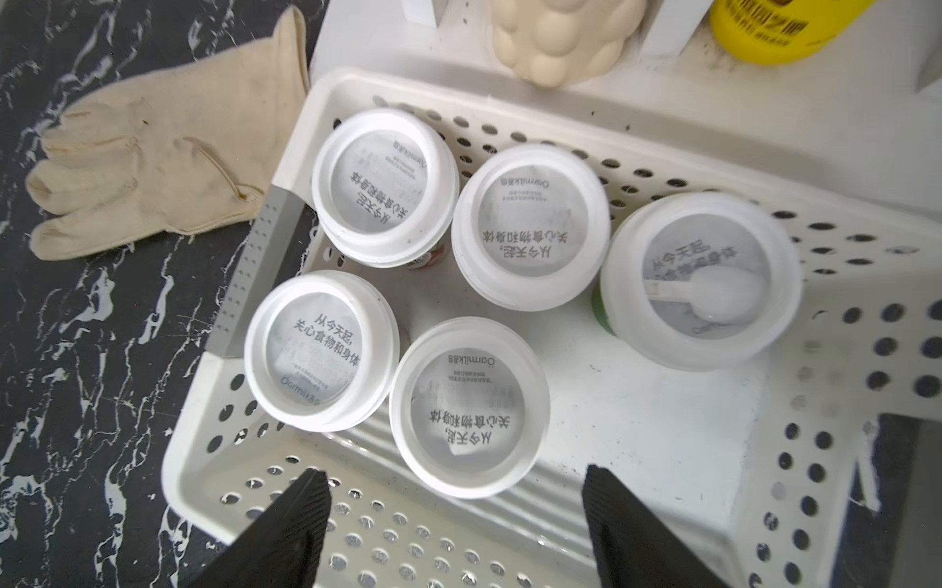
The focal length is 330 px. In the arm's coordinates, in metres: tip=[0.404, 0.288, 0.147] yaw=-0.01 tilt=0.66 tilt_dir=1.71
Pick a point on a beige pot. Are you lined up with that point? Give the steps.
Beige pot: at (560, 35)
Going straight down, the gripper lands at: (471, 446)
Offset right in the picture ≈ 0.046 m
Offset up in the picture ≈ 0.194 m
Picture right, in the arm's axes = (cos(yaw), sin(yaw)) = (cos(-0.01), sin(-0.01)) = (1.000, -0.010)
Picture up, in the arm's axes = (-sin(yaw), cos(yaw)) = (0.010, 1.000)
Move = offset right × picture right + offset up × picture up = 0.046 × (1.000, -0.010) + 0.194 × (0.010, 1.000) = (0.048, 0.194) m
New position = tip + move = (0.404, 0.288) + (0.048, 0.194) = (0.452, 0.482) m
Distance to move = √(0.048² + 0.194²) = 0.200 m
Lined up (within 0.02 m)? 0.200 ≥ 0.02, so no
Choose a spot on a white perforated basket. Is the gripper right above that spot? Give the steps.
White perforated basket: at (356, 530)
Going straight down, the gripper lands at: (471, 446)
Offset right in the picture ≈ -0.061 m
Offset up in the picture ≈ -0.046 m
Picture right, in the arm's axes = (cos(yaw), sin(yaw)) = (cos(-0.01), sin(-0.01)) = (1.000, -0.010)
Picture up, in the arm's axes = (-sin(yaw), cos(yaw)) = (0.010, 1.000)
Move = offset right × picture right + offset up × picture up = -0.061 × (1.000, -0.010) + (-0.046) × (0.010, 1.000) = (-0.061, -0.045) m
New position = tip + move = (0.404, 0.288) + (-0.061, -0.045) = (0.343, 0.243) m
Distance to move = √((-0.061)² + (-0.045)²) = 0.076 m
Lined up (within 0.02 m)? 0.076 ≥ 0.02, so no
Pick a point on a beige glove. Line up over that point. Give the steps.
Beige glove: at (153, 162)
Going straight down, the gripper lands at: (471, 446)
Offset right in the picture ≈ -0.256 m
Offset up in the picture ≈ 0.175 m
Picture right, in the arm's axes = (cos(yaw), sin(yaw)) = (cos(-0.01), sin(-0.01)) = (1.000, -0.010)
Picture up, in the arm's axes = (-sin(yaw), cos(yaw)) = (0.010, 1.000)
Move = offset right × picture right + offset up × picture up = -0.256 × (1.000, -0.010) + 0.175 × (0.010, 1.000) = (-0.254, 0.178) m
New position = tip + move = (0.404, 0.288) + (-0.254, 0.178) = (0.150, 0.466) m
Distance to move = √((-0.254)² + 0.178²) = 0.310 m
Already lined up (within 0.02 m)? 0.310 ≥ 0.02, so no
